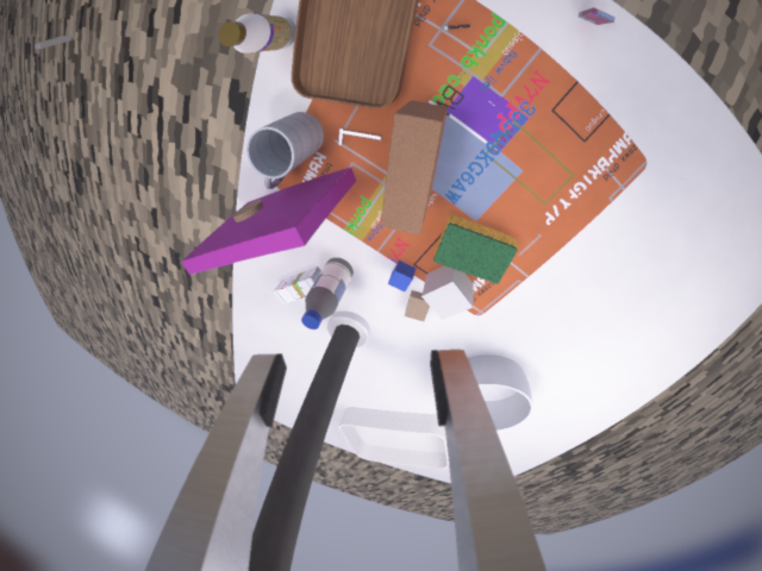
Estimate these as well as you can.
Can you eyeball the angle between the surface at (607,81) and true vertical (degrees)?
90
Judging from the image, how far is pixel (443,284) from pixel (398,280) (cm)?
7.9
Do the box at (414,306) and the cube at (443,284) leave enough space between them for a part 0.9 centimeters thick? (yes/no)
Yes
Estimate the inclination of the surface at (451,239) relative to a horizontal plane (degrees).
0
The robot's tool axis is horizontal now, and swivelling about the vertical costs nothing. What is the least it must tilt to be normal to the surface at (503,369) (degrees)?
10
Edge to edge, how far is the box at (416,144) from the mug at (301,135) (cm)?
11.8
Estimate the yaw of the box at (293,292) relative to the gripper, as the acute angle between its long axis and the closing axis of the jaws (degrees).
27
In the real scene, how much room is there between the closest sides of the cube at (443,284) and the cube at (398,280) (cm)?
2.1
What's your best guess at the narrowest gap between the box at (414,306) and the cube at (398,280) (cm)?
2.0
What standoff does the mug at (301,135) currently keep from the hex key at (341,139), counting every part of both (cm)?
2.5
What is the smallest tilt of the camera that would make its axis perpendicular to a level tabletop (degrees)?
42
